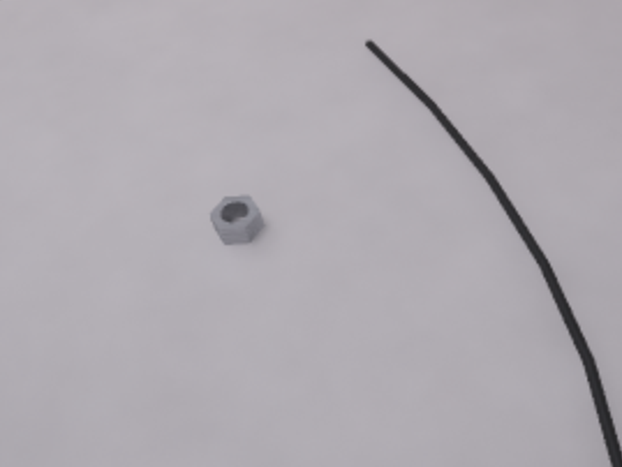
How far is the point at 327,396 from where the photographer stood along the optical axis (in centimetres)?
30.3

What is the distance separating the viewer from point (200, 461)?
0.294m

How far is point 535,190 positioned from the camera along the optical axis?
354 mm

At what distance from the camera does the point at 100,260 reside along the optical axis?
0.366m

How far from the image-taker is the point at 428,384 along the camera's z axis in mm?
299

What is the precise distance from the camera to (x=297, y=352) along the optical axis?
31.8 cm

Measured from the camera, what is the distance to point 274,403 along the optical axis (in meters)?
0.305

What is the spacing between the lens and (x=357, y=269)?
34.0cm

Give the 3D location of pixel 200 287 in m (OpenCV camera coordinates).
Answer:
(-0.045, 0.022, 0.347)
